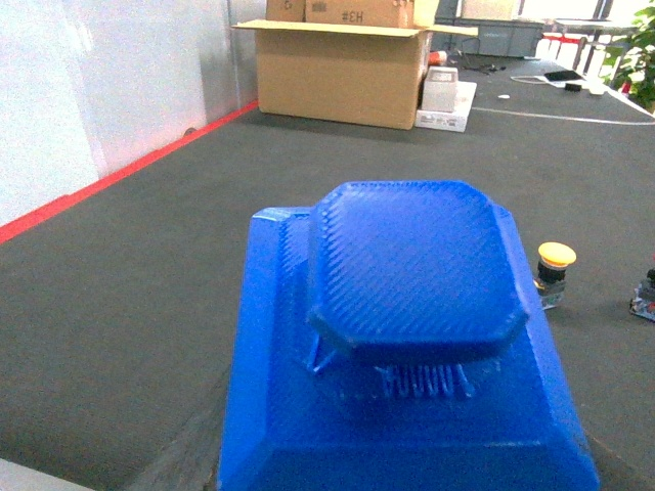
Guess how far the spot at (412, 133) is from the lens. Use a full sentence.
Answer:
The range from the camera to the spot at (412, 133) is 114.9 cm.
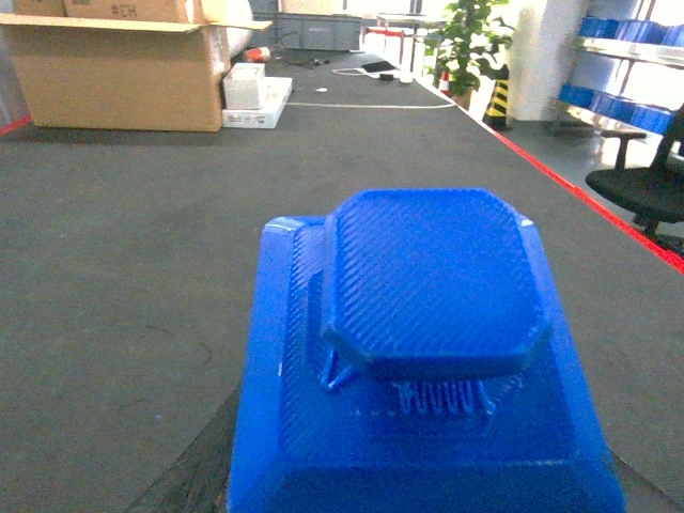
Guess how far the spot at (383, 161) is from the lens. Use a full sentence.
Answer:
The range from the camera to the spot at (383, 161) is 99.8 cm.
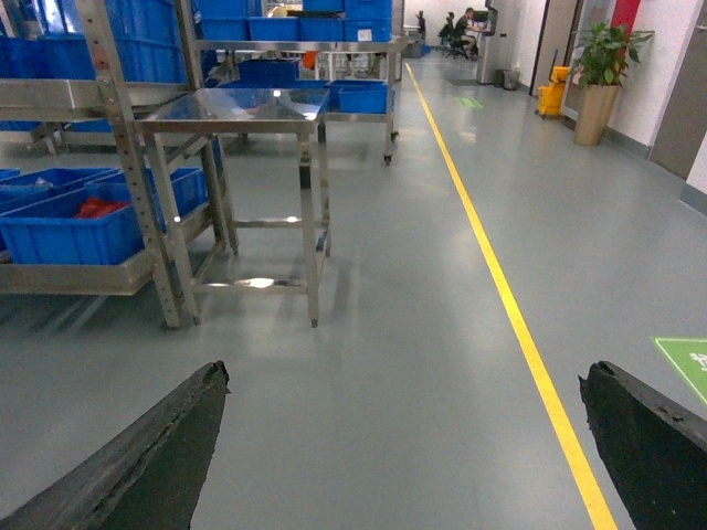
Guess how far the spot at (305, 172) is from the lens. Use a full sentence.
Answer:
The range from the camera to the spot at (305, 172) is 138.4 cm.
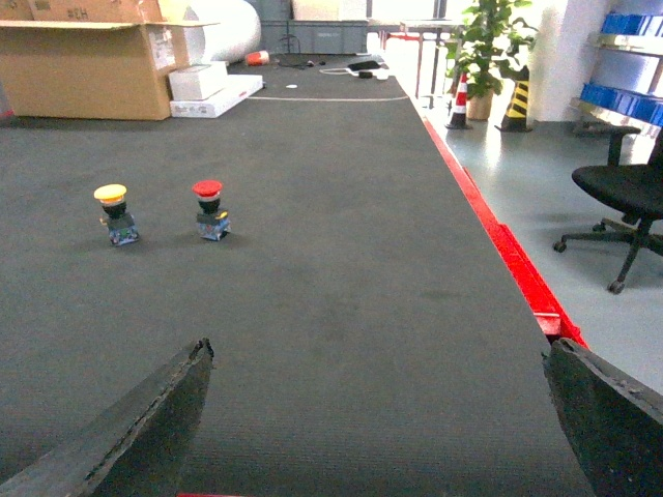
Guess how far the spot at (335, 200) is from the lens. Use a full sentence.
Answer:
The range from the camera to the spot at (335, 200) is 73.2 cm.
